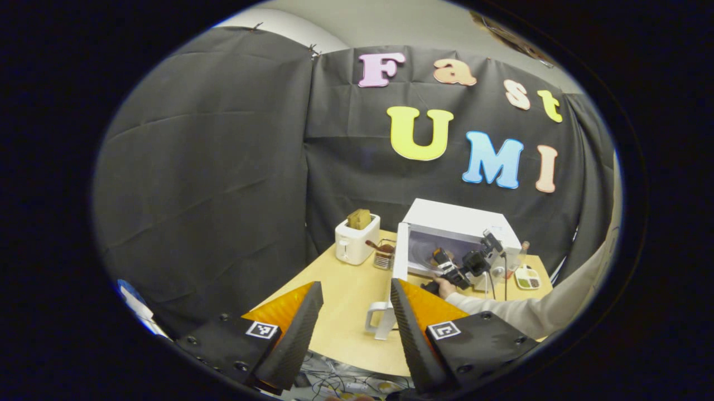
**Question:** Looking at this photo, is the white toaster at (357, 240) or point (346, 166) farther from where the picture was taken?
**Answer:** point (346, 166)

**Question:** Q: distance between the white toaster at (357, 240) and the white microwave at (454, 220) (inches)?
**Answer:** 14.8 inches

**Question:** Say how much deeper point (318, 221) sits than point (283, 150). (Unit: inches)
**Answer:** 11.7 inches

**Question:** Would you say point (401, 84) sits under 20 inches away from the camera? True or false?
**Answer:** false

